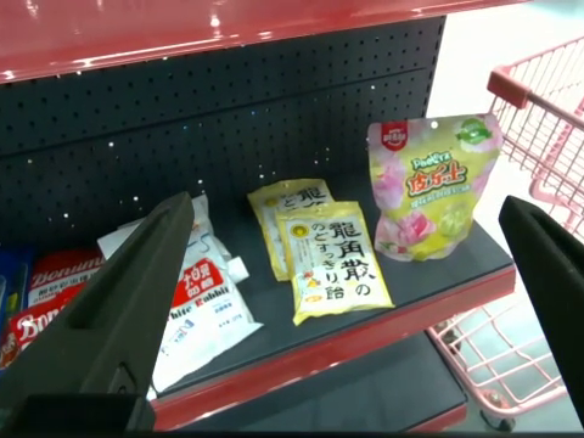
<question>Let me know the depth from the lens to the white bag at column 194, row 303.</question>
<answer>50.3cm</answer>
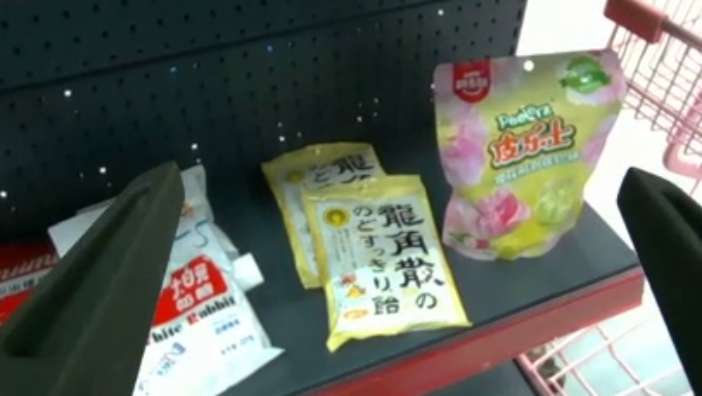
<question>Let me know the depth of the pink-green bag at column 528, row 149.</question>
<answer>51.6cm</answer>
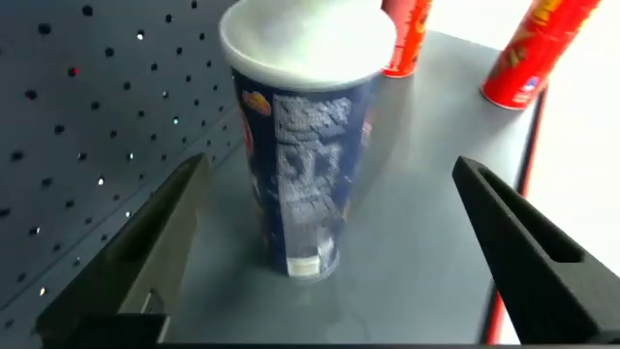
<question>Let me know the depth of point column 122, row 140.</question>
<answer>24.1cm</answer>
